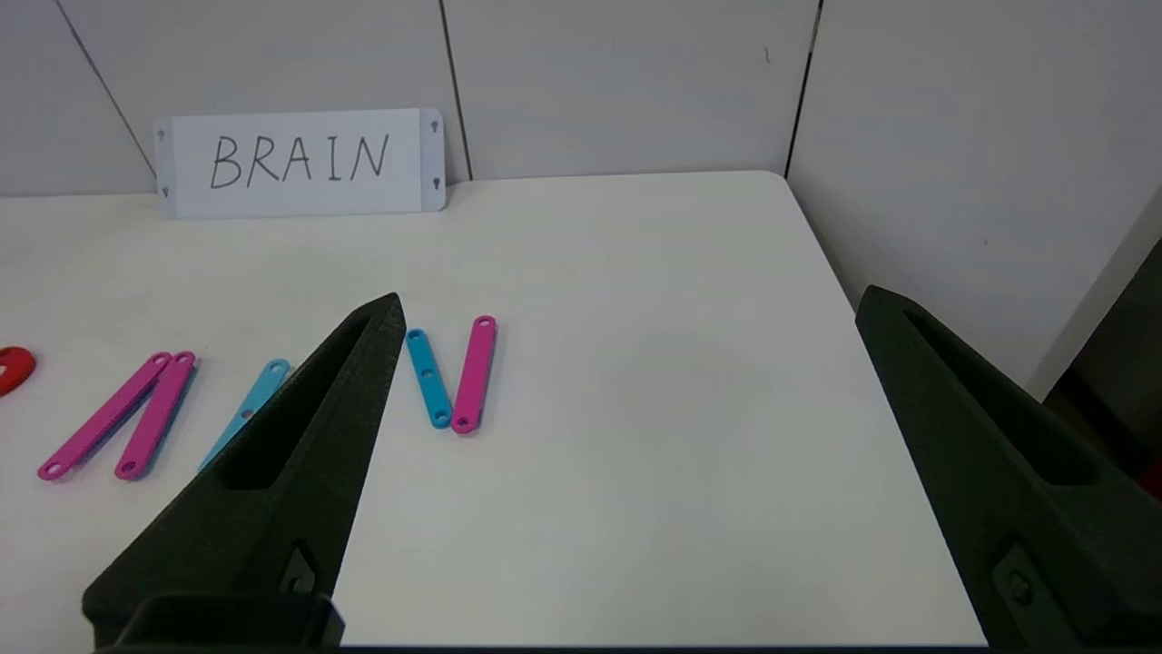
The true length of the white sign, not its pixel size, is 34.2 centimeters.
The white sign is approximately 11.4 centimeters in width.
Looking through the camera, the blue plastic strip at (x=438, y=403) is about 46.5 centimeters away.
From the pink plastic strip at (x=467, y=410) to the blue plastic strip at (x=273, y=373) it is 17.6 centimeters.
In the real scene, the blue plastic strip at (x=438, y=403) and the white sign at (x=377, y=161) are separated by 35.6 centimeters, point to point.
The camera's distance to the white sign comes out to 68.0 centimeters.
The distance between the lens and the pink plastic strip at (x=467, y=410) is 45.1 centimeters.
